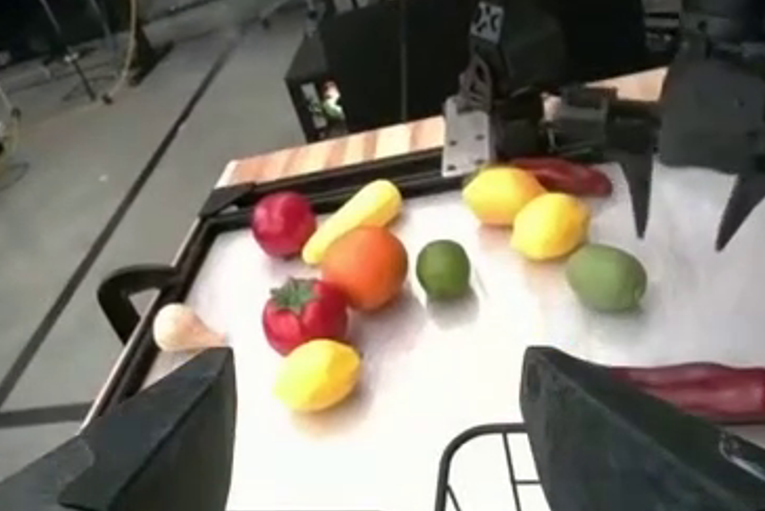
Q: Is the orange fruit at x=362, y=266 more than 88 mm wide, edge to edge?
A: No.
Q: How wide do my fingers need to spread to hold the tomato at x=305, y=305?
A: I'd put it at 69 mm.
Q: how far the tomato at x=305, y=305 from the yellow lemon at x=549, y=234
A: roughly 213 mm
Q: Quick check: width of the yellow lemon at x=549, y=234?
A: Maybe 60 mm.
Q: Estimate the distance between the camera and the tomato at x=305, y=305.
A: Roughly 553 mm.
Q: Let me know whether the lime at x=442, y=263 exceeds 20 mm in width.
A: Yes.
